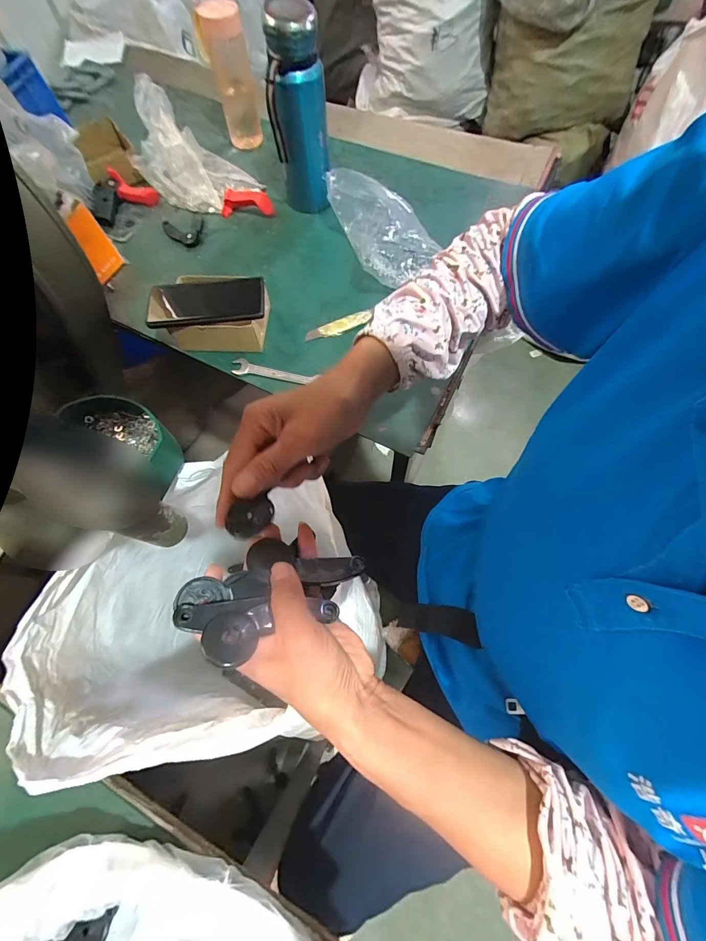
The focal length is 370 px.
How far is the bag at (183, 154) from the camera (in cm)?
59.4
